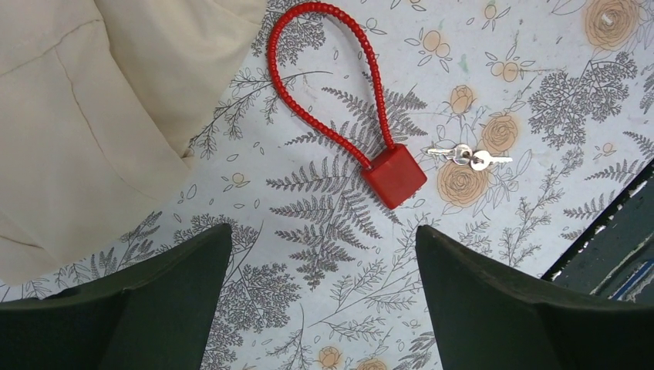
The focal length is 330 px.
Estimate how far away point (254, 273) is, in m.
0.240
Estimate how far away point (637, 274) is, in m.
0.279
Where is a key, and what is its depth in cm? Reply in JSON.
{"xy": [482, 158], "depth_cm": 23.6}
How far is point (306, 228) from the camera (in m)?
0.237
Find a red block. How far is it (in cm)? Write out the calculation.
Pixel: (396, 177)
Opposite edges: (379, 155), (411, 195)
Size in the image = sqrt((411 - 379)^2 + (195 - 155)^2) = 51 px
Real size: about 3.4 cm
Distance = focal length * real size / size in the image = 330 * 3.4 / 51 = 22.0 cm
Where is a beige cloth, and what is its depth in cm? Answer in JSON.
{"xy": [105, 109], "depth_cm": 15.2}
